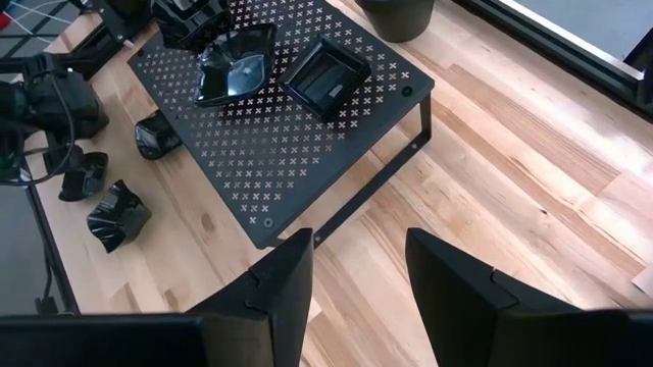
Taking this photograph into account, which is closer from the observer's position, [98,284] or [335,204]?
[335,204]

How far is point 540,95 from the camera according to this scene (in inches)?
15.37

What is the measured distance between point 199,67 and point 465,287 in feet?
1.114

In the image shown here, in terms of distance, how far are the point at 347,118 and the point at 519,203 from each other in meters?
0.220

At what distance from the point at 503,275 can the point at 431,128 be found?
13.59 inches

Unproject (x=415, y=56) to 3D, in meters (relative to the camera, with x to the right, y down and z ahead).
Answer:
(0.113, -0.177, 0.456)

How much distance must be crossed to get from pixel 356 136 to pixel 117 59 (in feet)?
1.991

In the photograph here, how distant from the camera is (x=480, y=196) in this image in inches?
14.98

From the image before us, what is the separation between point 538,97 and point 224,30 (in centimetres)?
37.5

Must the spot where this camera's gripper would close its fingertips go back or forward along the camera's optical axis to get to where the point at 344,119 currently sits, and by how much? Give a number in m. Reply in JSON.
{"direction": "forward", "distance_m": 0.195}

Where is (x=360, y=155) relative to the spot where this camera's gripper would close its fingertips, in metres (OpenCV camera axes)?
(0.013, -0.044, 0.186)

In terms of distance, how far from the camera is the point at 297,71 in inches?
12.10

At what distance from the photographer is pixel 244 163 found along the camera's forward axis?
0.323 m

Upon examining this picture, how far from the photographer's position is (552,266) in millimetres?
340

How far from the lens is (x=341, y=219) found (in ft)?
1.381

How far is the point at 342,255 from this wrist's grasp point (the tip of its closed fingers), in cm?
30.9

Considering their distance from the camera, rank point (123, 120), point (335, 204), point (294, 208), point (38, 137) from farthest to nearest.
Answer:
point (38, 137) > point (123, 120) > point (335, 204) > point (294, 208)

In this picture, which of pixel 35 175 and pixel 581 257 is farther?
pixel 35 175

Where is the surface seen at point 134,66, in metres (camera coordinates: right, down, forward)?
(-0.254, -0.150, 0.417)

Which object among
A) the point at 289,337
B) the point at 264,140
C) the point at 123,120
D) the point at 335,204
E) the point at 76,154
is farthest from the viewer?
the point at 123,120

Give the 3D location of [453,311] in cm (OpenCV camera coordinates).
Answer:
(2.7, 2.8, 7.3)

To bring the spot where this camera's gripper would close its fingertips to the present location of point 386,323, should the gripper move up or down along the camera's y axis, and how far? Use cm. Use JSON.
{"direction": "down", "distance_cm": 14.0}

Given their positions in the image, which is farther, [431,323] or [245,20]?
[245,20]

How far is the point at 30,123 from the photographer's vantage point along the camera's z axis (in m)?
0.453

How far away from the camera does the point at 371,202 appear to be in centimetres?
41.7

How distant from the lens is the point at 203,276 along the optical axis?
461mm

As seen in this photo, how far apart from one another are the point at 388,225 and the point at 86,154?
0.534 metres
